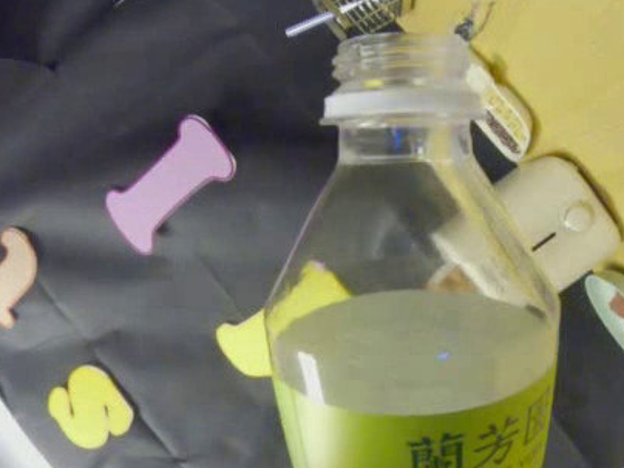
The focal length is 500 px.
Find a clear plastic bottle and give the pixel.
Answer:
(410, 331)

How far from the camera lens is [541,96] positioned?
1.681 ft

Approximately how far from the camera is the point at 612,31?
28.8cm

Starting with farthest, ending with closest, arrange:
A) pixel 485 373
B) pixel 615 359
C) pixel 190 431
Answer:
pixel 190 431 > pixel 615 359 > pixel 485 373

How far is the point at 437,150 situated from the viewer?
0.087m

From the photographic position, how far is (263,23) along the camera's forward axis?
83.9cm

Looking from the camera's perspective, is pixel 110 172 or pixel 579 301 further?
pixel 110 172

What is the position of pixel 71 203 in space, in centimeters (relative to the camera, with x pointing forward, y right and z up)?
(98.2, -52.4, 8.6)

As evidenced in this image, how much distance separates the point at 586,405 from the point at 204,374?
0.695 metres

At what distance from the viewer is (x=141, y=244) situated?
93.3cm

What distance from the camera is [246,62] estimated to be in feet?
2.797

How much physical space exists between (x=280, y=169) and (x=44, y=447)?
1.056 m

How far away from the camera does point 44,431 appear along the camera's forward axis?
107.3 cm

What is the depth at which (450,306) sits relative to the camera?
0.255 ft

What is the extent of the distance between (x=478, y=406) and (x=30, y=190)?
118.7 centimetres

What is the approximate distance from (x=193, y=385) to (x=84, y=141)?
0.616 meters

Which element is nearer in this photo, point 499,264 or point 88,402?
point 499,264

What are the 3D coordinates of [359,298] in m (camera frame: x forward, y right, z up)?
(0.081, 0.008, -0.012)
